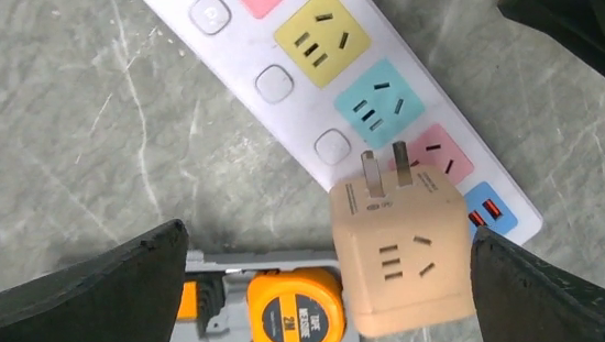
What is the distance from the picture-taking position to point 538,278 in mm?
94

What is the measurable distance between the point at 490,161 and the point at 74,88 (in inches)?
9.56

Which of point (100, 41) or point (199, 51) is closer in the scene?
point (199, 51)

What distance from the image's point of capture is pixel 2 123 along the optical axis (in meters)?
0.307

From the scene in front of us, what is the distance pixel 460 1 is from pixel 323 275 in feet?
0.574

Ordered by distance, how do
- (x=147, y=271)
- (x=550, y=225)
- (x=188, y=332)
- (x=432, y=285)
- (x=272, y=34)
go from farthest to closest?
(x=188, y=332)
(x=550, y=225)
(x=272, y=34)
(x=432, y=285)
(x=147, y=271)

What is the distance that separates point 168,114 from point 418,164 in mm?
151

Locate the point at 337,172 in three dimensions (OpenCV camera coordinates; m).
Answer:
(0.018, 0.001, 0.242)

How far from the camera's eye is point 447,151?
23.8cm

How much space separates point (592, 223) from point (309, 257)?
0.175 metres

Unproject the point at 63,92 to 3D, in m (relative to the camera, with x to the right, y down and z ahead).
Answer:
(-0.141, -0.046, 0.297)

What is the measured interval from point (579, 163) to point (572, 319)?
226 millimetres

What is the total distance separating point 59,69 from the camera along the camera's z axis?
0.294 m

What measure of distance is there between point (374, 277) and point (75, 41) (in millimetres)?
221

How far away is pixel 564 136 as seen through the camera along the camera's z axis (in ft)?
0.866

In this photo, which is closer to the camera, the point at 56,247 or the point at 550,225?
the point at 550,225

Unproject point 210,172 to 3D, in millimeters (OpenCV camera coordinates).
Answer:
(-55, 1, 298)

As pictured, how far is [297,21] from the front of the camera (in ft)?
0.724

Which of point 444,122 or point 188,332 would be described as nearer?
point 444,122

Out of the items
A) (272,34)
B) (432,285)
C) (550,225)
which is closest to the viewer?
(432,285)

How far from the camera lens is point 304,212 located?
297 millimetres

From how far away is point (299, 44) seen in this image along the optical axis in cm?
22.4

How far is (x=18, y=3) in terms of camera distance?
287 mm
